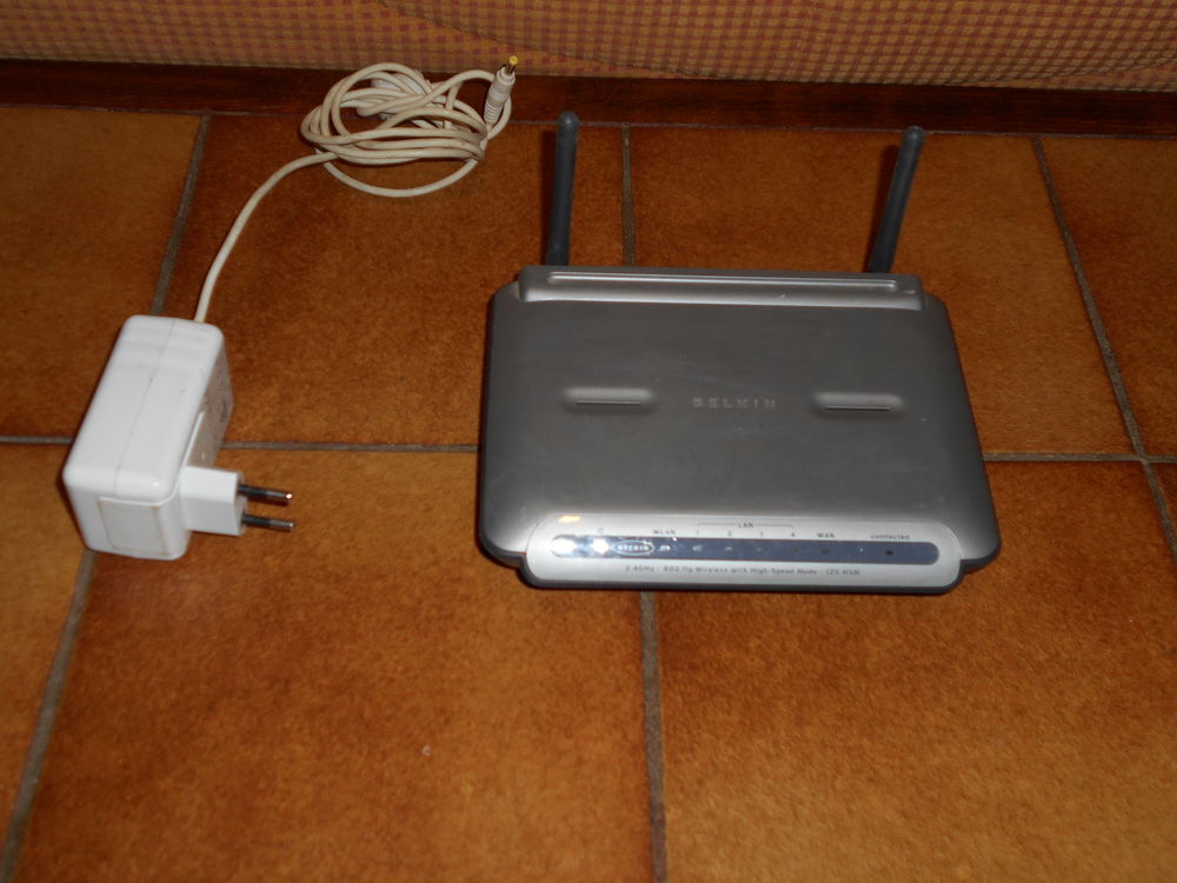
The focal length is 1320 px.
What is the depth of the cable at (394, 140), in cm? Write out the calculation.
Opposite edges: (193, 319), (517, 59)
Real size ~ 18.1 cm
Size in pixels = sqrt((517 - 193)**2 + (319 - 59)**2) = 415 px
Distance = focal length * real size / size in pixels = 1320 * 18.1 / 415 = 57.6 cm
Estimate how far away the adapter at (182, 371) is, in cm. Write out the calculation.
Opposite edges: (396, 62), (134, 557)
Real size ~ 23.2 cm
Size in pixels = sqrt((396 - 134)**2 + (557 - 62)**2) = 560 px
Distance = focal length * real size / size in pixels = 1320 * 23.2 / 560 = 54.7 cm
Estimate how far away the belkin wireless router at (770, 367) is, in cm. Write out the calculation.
Opposite edges: (475, 488), (991, 488)
Real size ~ 19.3 cm
Size in pixels = 991 - 475 = 516 px
Distance = focal length * real size / size in pixels = 1320 * 19.3 / 516 = 49.4 cm
